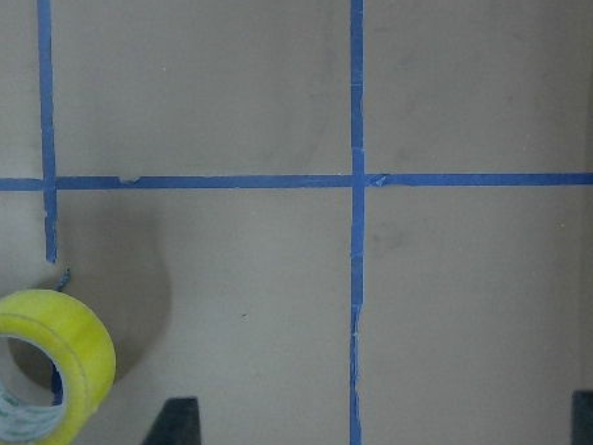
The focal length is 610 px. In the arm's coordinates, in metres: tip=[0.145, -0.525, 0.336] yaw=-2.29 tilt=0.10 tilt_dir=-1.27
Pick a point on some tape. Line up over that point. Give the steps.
Tape: pixel (16, 431)
Spot straight below the gripper: (335, 251)
Error right in the picture ≈ -0.239 m
Error up in the picture ≈ -0.120 m
Picture right, in the arm's axes = (cos(yaw), sin(yaw)) = (cos(-2.29), sin(-2.29)) = (-0.659, -0.752)
Picture up, in the arm's axes = (-sin(yaw), cos(yaw)) = (0.752, -0.659)
Move = error right * picture right + error up * picture up = -0.239 * (-0.659, -0.752) + (-0.120) * (0.752, -0.659) = (0.067, 0.259) m
New position = tip + move = (0.145, -0.525) + (0.067, 0.259) = (0.212, -0.266) m
Distance to move = sqrt(0.067^2 + 0.259^2) = 0.268 m
Lined up to begin with (within 0.02 m)? 0.268 >= 0.02, so no
